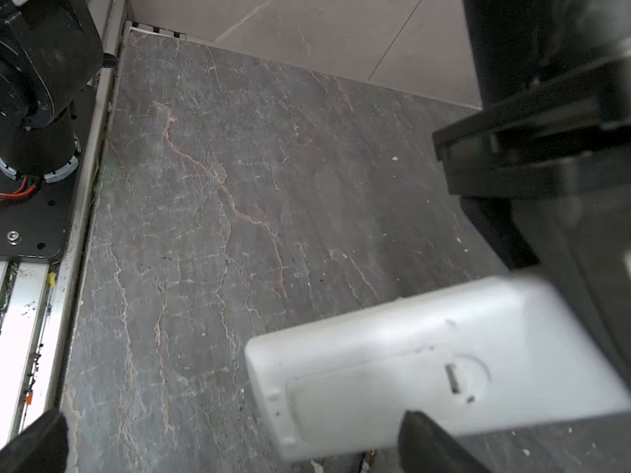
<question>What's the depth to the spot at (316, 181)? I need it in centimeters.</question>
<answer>42.9 cm</answer>
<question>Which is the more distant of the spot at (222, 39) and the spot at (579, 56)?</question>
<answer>The spot at (222, 39)</answer>
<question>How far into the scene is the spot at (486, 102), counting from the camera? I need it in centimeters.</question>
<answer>13.6 cm</answer>
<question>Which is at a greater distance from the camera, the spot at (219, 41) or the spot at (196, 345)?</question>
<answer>The spot at (219, 41)</answer>
